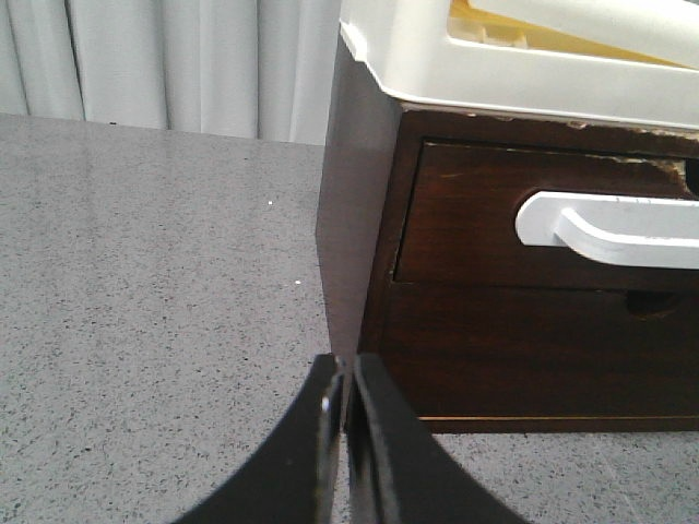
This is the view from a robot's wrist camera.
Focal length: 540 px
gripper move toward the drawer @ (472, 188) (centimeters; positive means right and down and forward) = (6.2, -0.3, 15.7)
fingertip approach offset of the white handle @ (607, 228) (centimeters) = 15.7
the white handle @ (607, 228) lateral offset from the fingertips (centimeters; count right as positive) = 13.1
